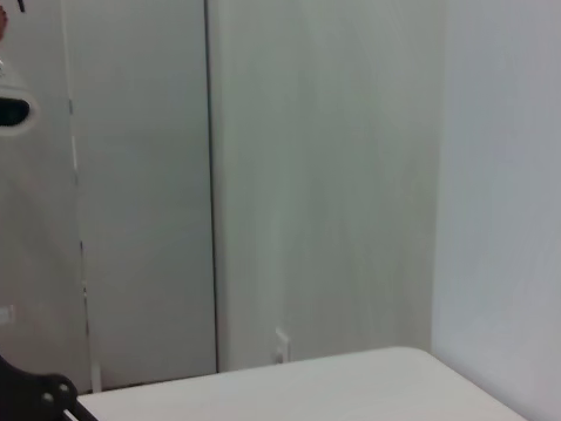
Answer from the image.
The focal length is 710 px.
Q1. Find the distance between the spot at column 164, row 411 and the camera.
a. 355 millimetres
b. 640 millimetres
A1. b

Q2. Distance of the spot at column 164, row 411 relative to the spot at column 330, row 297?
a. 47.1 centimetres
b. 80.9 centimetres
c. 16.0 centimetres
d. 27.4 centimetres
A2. b

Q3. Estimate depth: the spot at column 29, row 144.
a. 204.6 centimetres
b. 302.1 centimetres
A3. a

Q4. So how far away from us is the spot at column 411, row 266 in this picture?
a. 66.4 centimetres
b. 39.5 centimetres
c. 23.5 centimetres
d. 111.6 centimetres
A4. d

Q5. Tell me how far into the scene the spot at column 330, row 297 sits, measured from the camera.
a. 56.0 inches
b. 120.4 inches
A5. a

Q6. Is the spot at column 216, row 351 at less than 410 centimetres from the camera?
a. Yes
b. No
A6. a

